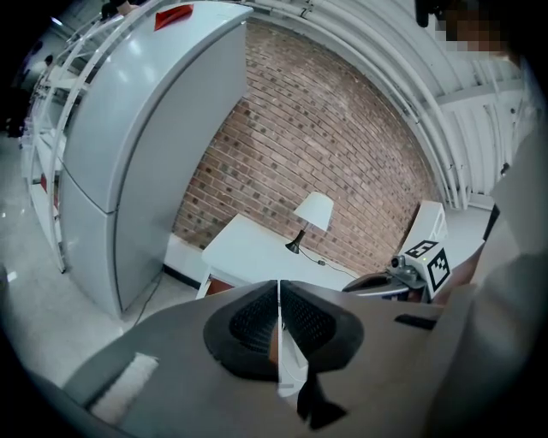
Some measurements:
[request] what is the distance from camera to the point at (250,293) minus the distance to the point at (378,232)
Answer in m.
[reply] Close to -1.005 m.
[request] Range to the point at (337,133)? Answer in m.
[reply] It's roughly 0.833 m from the lens.
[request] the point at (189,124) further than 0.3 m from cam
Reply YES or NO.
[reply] YES.
